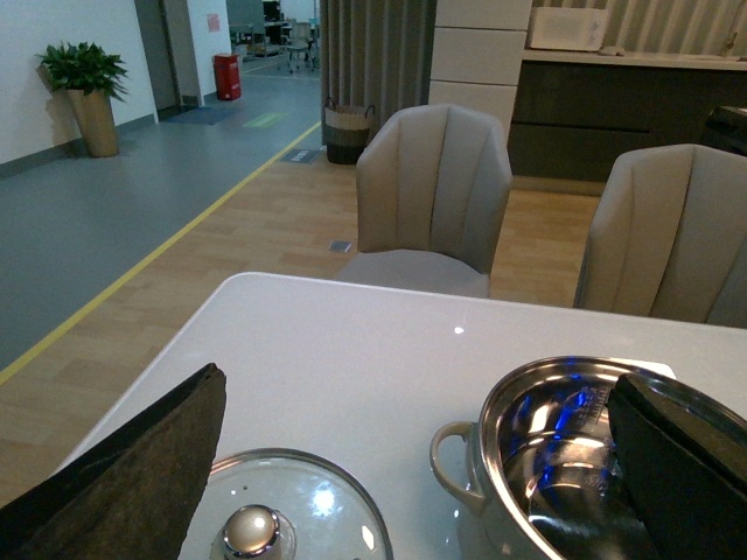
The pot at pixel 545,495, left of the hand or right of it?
My answer: right.
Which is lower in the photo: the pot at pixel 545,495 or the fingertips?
The pot at pixel 545,495 is lower in the photo.
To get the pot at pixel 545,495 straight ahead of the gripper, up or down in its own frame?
It's down.
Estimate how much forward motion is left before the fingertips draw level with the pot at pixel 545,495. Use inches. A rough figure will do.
8 in.
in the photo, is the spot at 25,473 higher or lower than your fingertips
The spot at 25,473 is lower in the photo.
